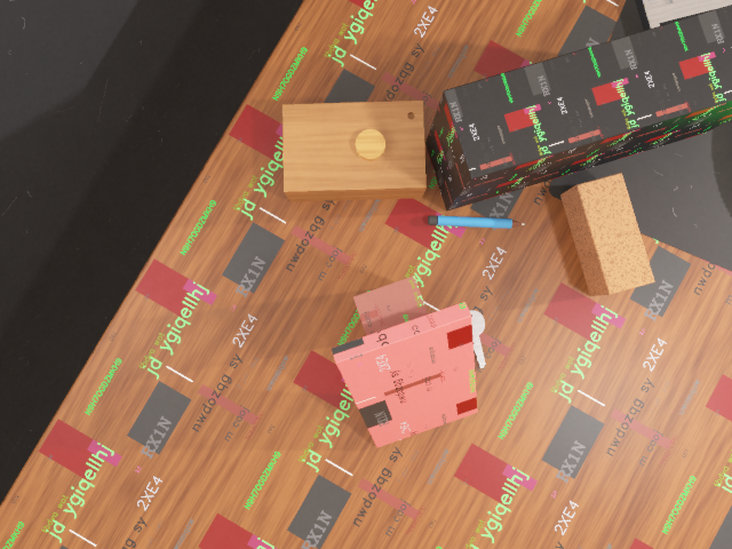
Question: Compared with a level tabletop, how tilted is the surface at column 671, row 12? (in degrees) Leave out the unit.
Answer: 1

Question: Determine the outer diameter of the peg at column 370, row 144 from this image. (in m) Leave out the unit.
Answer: 0.026

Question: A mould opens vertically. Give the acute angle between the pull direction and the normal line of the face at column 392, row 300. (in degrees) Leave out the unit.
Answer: 0

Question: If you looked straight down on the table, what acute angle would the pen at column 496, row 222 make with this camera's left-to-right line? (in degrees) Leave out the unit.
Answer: 2

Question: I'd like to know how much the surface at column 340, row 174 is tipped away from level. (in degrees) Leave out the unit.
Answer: 0

